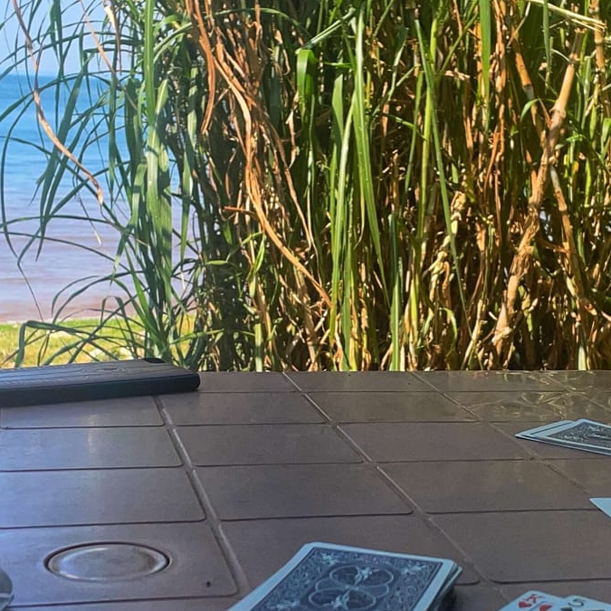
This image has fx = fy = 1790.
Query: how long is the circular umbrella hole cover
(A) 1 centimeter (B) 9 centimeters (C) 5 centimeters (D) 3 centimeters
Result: C
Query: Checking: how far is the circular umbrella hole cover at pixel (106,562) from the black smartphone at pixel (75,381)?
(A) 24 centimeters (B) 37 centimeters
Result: B
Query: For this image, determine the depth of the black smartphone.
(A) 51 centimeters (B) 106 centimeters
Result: B
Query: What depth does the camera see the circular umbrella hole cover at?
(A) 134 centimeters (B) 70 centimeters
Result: B
